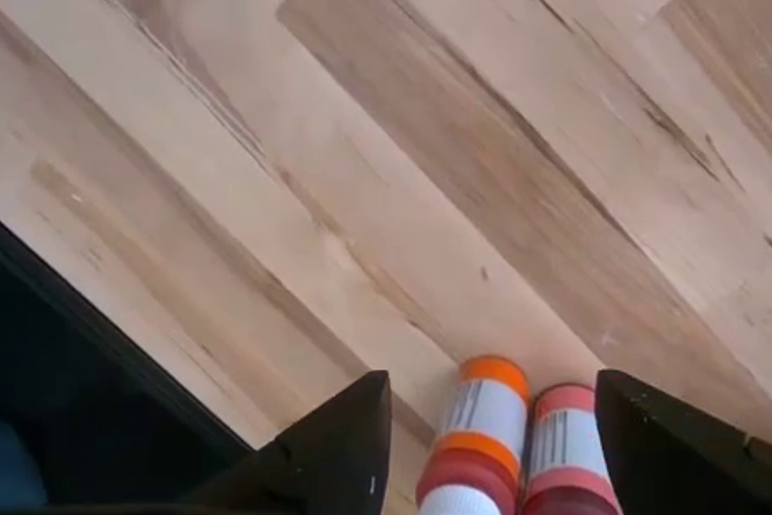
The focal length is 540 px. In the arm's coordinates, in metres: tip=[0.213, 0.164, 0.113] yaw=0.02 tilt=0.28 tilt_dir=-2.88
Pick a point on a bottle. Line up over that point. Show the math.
Bottle: pixel (469, 482)
Spot straight below the gripper: (559, 224)
Offset right in the image ≈ -0.016 m
Offset up in the image ≈ -0.066 m
Image right, in the arm's axes = (cos(yaw), sin(yaw)) = (cos(0.02), sin(0.02)) = (1.000, 0.020)
Image up, in the arm's axes = (-sin(yaw), cos(yaw)) = (-0.020, 1.000)
Move = offset right × image right + offset up × image up = -0.016 × (1.000, 0.020) + (-0.066) × (-0.020, 1.000) = (-0.015, -0.066) m
Target = tip + move = (0.213, 0.164) + (-0.015, -0.066) = (0.198, 0.098) m
Distance to move = √((-0.015)² + (-0.066)²) = 0.068 m
Lined up to begin with (within 0.02 m)? 0.068 ≥ 0.02, so no
